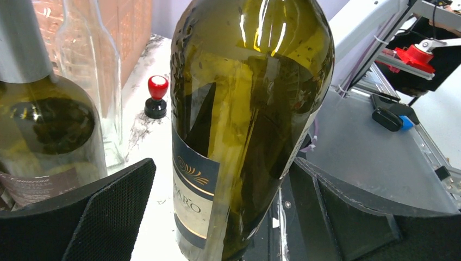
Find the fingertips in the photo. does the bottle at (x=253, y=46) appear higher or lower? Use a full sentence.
In the photo, the bottle at (x=253, y=46) appears higher than the fingertips.
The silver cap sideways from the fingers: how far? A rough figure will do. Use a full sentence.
The lateral move that lines the hand up with the silver cap is 11 cm to the left.
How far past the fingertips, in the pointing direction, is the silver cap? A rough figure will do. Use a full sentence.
Only counting the approach direction, the silver cap is forward of the fingertip plane by 3 cm.
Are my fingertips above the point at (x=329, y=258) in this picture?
Yes.
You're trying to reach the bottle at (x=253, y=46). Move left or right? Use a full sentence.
Aligning the TCP with the bottle at (x=253, y=46) requires a shift to the right.
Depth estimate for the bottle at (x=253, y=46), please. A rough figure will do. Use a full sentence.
As far as I can tell, the bottle at (x=253, y=46) is 8 cm from the camera.
